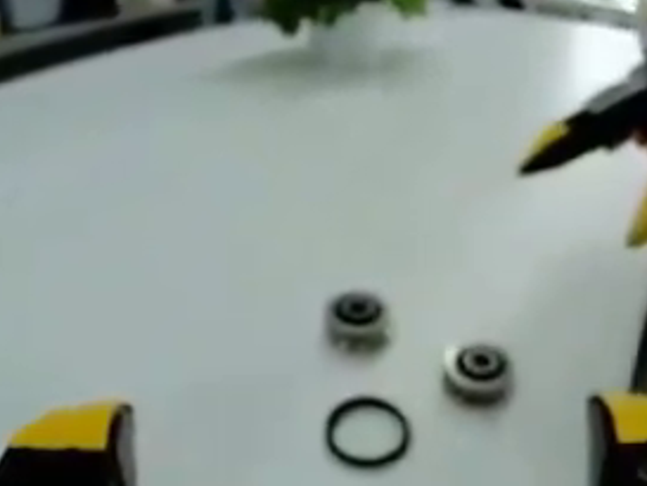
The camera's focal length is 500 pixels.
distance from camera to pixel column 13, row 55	205.0 cm.
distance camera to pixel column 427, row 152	57.2 cm.
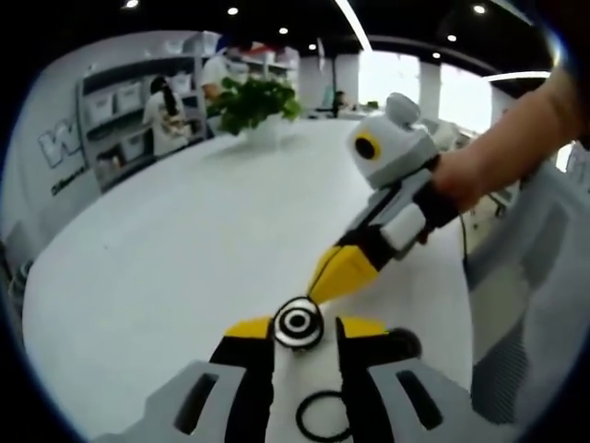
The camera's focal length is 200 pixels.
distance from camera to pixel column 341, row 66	356.8 cm.
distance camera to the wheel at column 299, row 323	14.2 cm.
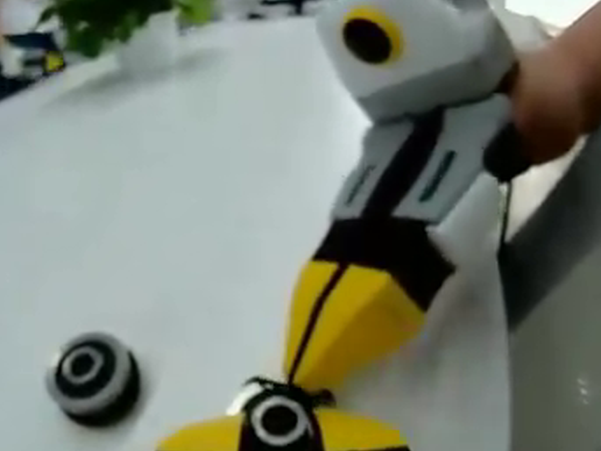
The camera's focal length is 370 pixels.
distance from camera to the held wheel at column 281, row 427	12.0 cm.
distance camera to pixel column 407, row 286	11.6 cm.
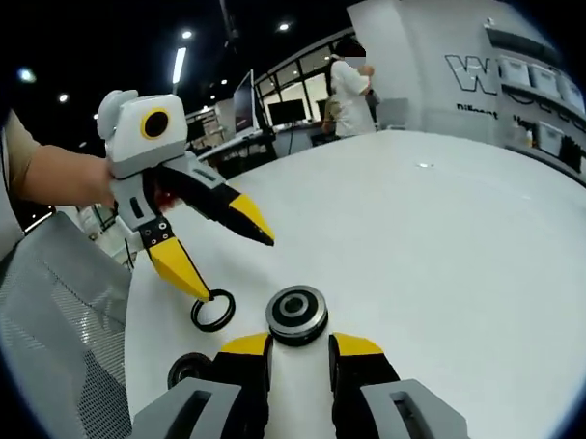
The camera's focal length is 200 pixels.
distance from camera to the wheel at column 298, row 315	11.9 cm.
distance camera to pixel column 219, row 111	404.5 cm.
